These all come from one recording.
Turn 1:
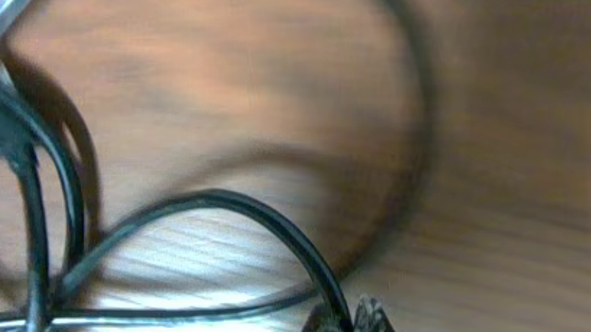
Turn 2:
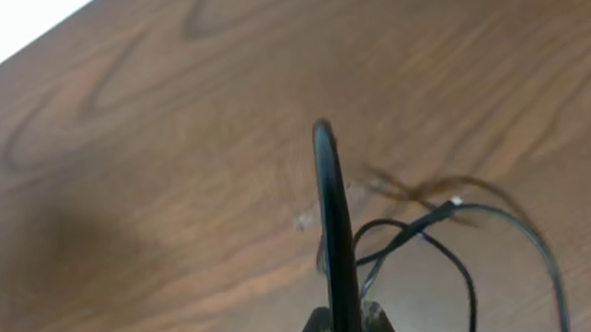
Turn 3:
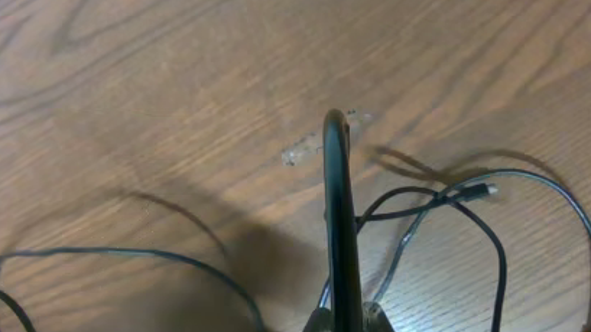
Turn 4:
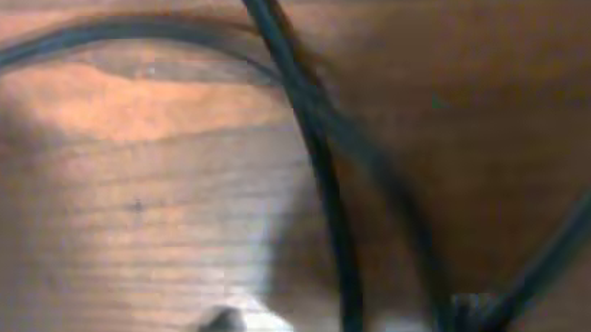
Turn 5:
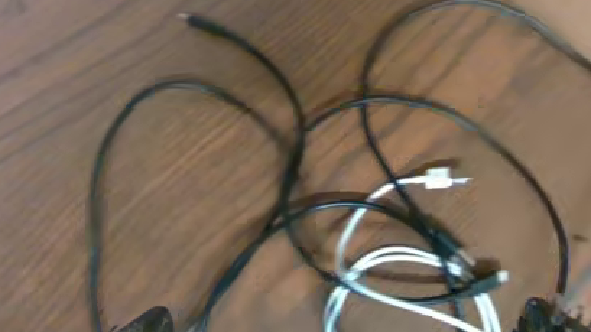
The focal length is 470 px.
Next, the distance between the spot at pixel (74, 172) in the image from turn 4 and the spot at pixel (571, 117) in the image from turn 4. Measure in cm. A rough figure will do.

12 cm

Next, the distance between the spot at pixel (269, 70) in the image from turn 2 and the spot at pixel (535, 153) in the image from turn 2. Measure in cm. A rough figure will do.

The distance is about 24 cm.

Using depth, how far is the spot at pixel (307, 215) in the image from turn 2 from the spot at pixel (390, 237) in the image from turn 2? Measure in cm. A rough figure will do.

That's roughly 7 cm.

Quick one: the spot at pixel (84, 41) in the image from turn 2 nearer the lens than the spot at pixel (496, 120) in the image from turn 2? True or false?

false

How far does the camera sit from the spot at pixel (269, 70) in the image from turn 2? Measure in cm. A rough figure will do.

Maybe 43 cm.

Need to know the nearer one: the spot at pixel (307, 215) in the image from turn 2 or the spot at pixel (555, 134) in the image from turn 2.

The spot at pixel (555, 134) in the image from turn 2, I think.

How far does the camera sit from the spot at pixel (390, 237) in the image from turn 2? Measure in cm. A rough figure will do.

Its depth is about 38 cm.

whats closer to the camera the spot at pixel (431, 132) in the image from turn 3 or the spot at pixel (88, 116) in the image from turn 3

The spot at pixel (431, 132) in the image from turn 3 is closer to the camera.

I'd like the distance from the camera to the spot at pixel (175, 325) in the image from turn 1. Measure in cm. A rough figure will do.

I'd say 14 cm.

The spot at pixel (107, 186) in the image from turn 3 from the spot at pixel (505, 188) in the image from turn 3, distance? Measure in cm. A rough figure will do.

They're about 34 cm apart.

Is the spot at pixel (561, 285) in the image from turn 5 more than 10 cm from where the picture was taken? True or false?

true

